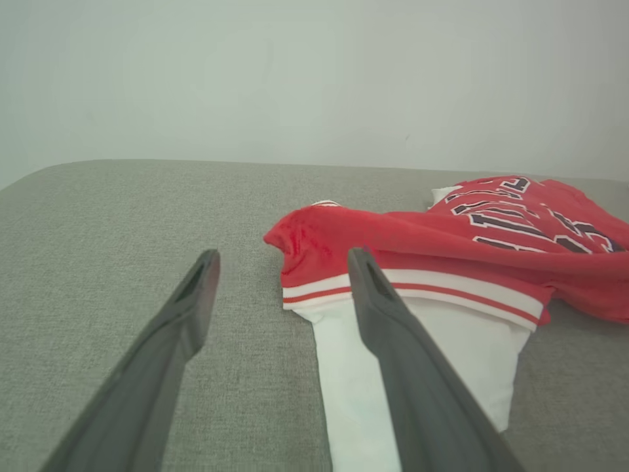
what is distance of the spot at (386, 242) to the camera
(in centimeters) 20.0 centimeters
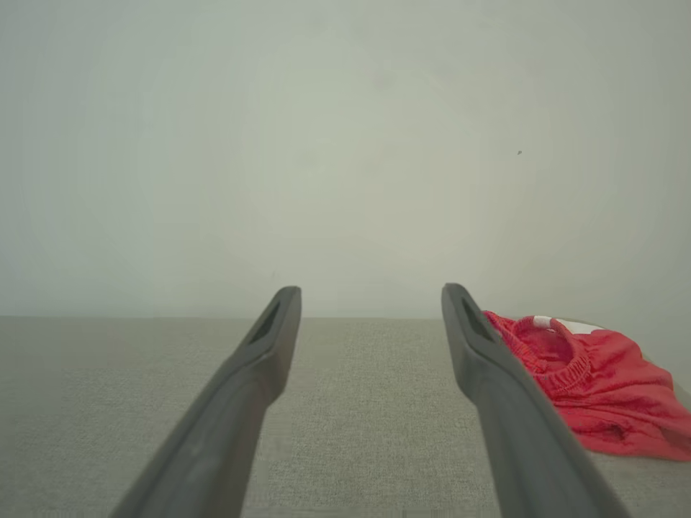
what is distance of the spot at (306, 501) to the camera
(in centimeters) 21.8 centimeters
